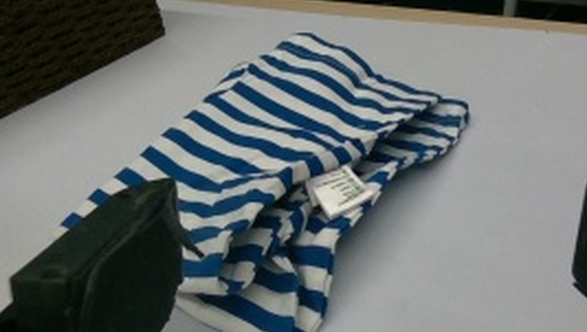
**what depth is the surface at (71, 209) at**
roughly 29.2 centimetres

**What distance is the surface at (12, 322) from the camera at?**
roughly 6.5 centimetres

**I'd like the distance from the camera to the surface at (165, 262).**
roughly 8.8 centimetres

